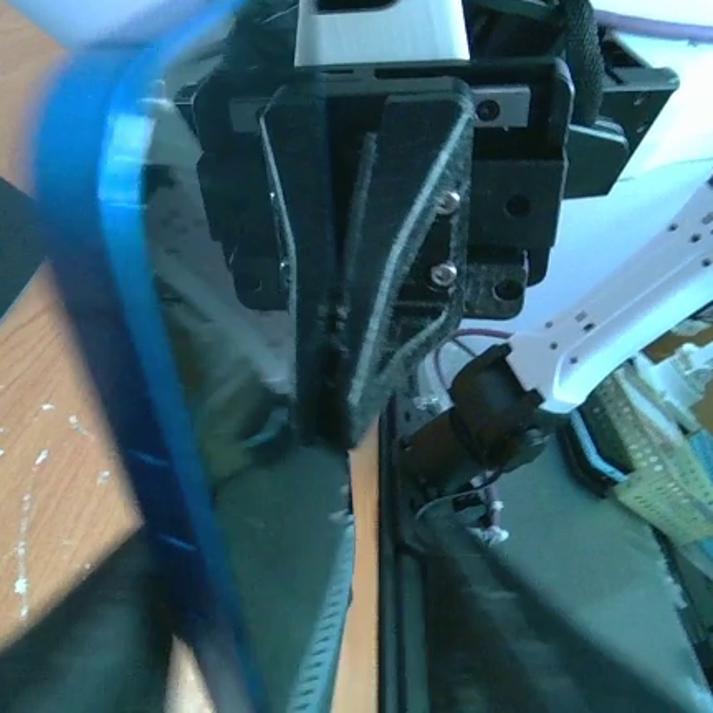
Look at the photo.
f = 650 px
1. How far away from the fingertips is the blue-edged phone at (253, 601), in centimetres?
roughly 1.4 centimetres
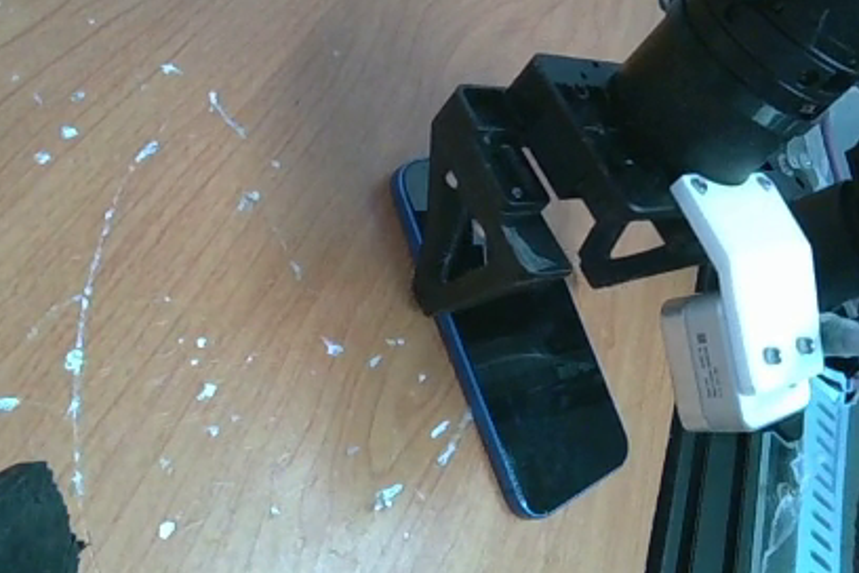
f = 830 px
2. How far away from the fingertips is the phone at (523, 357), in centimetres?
roughly 24.1 centimetres
